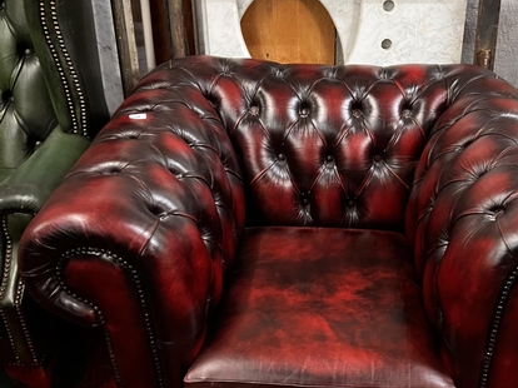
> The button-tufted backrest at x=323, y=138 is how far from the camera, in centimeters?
approximately 251.8 centimeters
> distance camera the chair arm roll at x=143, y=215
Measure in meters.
approximately 2.014 meters
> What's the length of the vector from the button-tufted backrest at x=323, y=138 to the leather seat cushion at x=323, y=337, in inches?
approximately 23.2 inches
